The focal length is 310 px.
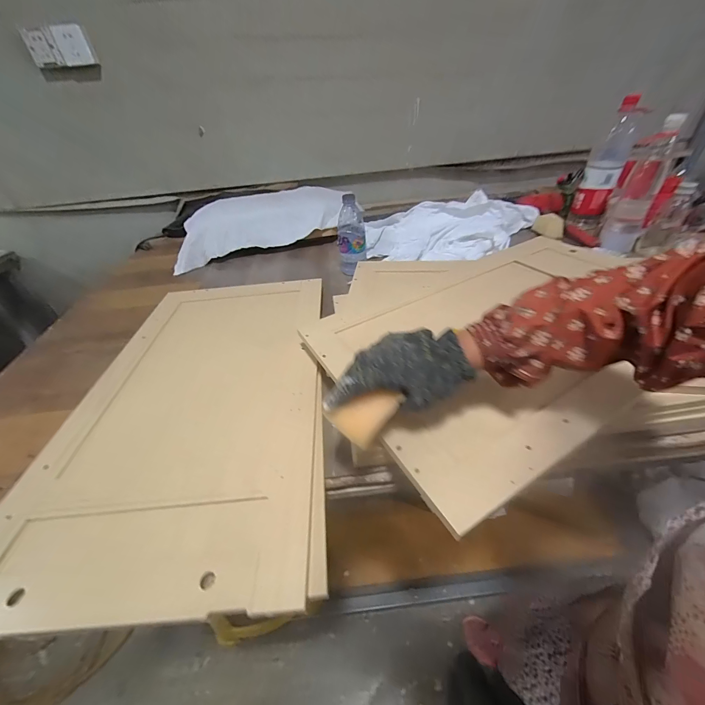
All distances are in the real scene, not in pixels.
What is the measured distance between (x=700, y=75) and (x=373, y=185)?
1102mm

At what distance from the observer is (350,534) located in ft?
3.634

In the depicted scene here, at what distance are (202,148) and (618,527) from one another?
1989 mm

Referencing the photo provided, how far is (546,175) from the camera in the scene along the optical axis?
124.3 centimetres

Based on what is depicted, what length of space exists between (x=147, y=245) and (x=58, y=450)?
3.012 feet

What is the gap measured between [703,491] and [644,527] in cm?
19.3

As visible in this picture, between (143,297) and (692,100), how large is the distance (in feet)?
6.199

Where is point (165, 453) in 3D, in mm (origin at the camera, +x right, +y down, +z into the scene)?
(-254, 138, 421)

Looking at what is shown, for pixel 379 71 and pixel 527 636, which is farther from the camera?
pixel 379 71

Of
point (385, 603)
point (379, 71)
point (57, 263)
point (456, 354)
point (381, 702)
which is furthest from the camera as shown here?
point (57, 263)

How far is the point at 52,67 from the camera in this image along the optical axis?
956 mm

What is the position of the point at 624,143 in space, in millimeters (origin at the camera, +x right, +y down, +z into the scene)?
(714, -548, 812)

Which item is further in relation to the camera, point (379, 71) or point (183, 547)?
point (379, 71)

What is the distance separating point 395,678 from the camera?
845 millimetres

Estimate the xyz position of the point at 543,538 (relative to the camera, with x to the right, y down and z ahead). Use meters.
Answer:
(0.641, 0.624, 1.042)

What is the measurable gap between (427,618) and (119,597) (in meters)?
0.951

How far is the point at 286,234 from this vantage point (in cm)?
94.5

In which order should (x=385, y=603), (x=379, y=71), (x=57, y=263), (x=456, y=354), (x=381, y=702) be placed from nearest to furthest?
(x=456, y=354)
(x=381, y=702)
(x=385, y=603)
(x=379, y=71)
(x=57, y=263)

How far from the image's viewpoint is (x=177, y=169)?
1241 mm

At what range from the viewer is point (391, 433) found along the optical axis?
0.362 metres

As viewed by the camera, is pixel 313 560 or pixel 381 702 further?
pixel 381 702

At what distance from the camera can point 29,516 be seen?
1.203 ft

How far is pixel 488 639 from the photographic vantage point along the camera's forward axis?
33.59 inches
